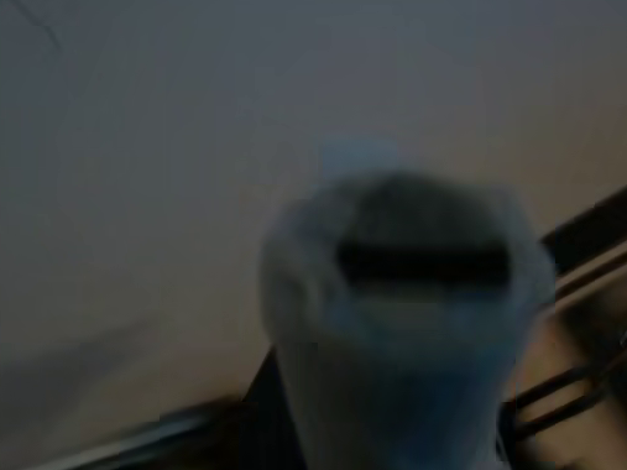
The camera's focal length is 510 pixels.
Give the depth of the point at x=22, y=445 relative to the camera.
That's 391 millimeters.
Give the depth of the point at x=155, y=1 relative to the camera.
That's 154 millimeters.
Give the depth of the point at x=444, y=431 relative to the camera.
That's 63 millimeters.
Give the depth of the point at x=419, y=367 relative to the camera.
That's 67 millimeters.
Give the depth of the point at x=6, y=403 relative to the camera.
That's 321 millimeters.
